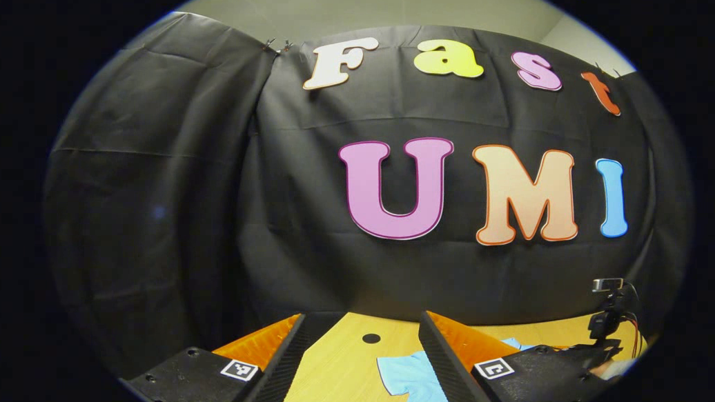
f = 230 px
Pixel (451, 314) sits 21.1 in from the camera.
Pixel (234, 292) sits 27.2 in from the camera.
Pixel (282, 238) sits 28.3 in from the camera.
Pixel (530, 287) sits 17.7 in from the camera.
